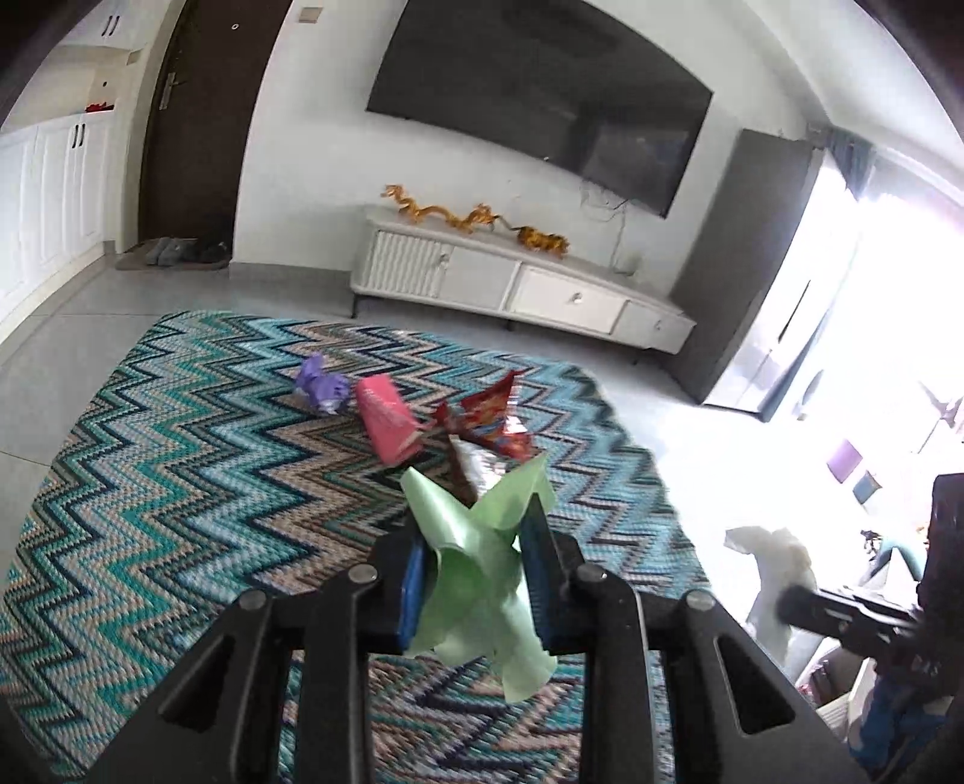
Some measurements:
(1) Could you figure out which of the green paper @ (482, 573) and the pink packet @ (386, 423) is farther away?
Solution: the pink packet
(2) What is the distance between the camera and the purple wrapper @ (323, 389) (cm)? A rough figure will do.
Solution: 28 cm
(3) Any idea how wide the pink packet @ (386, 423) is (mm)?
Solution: 41 mm
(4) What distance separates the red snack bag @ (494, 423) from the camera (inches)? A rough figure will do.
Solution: 12 in
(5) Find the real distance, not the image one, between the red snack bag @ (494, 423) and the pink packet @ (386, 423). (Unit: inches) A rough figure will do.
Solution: 3 in
